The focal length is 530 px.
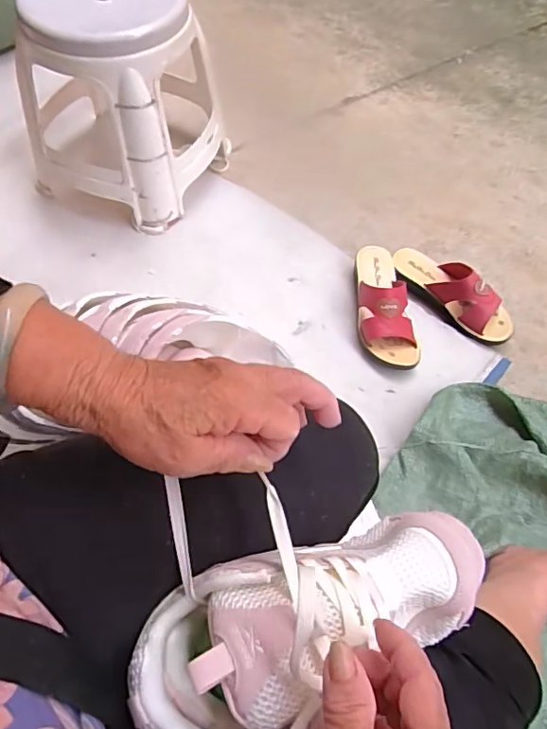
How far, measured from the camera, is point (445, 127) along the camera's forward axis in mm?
1147

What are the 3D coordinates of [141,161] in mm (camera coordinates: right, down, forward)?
(-211, -325, 844)

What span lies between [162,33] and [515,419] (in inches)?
29.71

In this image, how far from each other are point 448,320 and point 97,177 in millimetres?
631

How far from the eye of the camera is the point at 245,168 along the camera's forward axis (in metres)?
1.045

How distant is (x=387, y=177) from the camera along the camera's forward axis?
1.040 meters

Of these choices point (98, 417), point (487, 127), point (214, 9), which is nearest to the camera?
point (98, 417)

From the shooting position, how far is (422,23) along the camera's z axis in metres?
1.333

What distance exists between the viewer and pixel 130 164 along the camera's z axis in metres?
0.846

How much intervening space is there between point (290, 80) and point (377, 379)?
791 mm

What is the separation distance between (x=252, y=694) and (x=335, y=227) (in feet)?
2.655

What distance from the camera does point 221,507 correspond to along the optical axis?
330mm

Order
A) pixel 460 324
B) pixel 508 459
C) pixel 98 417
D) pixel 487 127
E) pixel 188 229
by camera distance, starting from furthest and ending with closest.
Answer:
pixel 487 127, pixel 188 229, pixel 460 324, pixel 508 459, pixel 98 417

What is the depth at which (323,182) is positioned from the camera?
103.2cm

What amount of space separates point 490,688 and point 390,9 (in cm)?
153.6

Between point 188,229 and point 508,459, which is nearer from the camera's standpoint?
point 508,459

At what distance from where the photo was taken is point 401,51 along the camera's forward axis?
126.5 centimetres

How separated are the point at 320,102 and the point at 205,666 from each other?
46.44 inches

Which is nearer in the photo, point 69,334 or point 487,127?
point 69,334

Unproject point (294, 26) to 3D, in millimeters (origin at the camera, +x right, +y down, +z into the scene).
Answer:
(53, -840, 1313)

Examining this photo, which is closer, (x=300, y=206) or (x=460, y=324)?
(x=460, y=324)

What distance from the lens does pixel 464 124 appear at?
1.153 meters

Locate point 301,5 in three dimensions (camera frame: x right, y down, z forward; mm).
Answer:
(74, -948, 1392)
